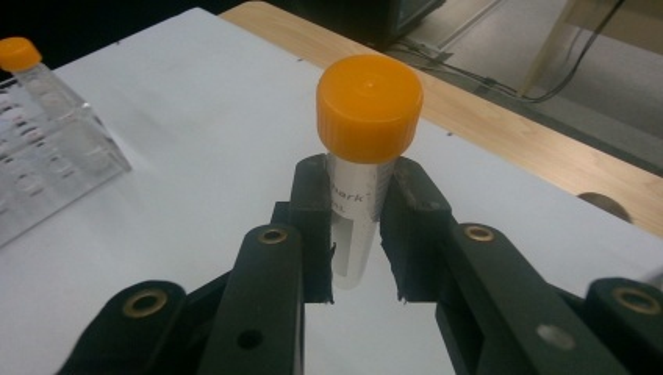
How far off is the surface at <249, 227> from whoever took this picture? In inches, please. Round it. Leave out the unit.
11

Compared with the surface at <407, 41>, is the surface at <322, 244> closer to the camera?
yes

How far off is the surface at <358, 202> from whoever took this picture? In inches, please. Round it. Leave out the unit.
3

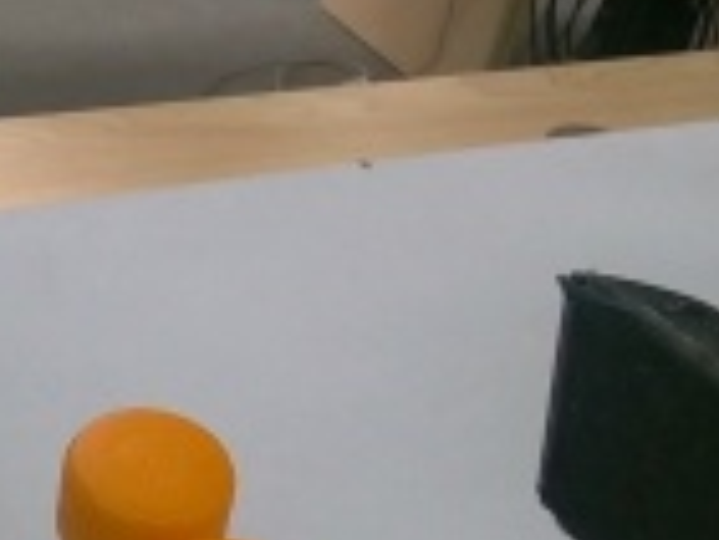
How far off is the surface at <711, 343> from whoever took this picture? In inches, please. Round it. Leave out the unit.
4

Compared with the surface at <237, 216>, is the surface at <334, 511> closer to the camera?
yes

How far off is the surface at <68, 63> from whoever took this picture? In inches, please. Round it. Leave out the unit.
81

